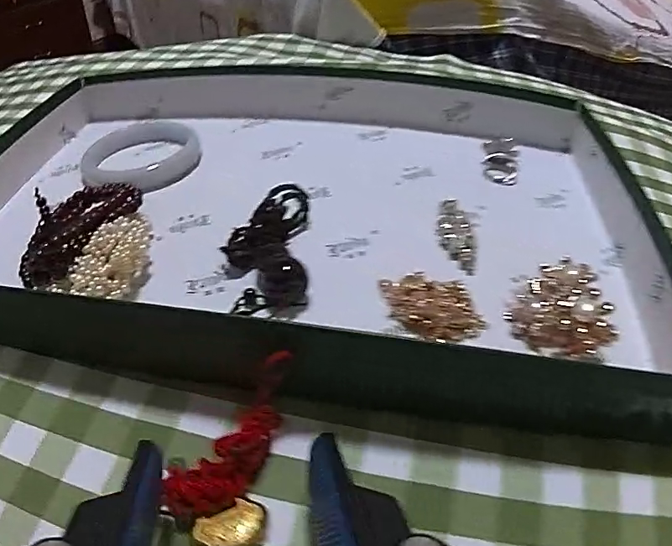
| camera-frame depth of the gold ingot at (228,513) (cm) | 12.4 |
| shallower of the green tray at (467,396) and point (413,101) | green tray at (467,396) |
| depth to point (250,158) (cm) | 27.6 |
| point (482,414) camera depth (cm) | 15.1 |
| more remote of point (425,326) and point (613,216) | point (613,216) |
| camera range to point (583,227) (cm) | 24.0 |
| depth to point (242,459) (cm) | 13.3 |
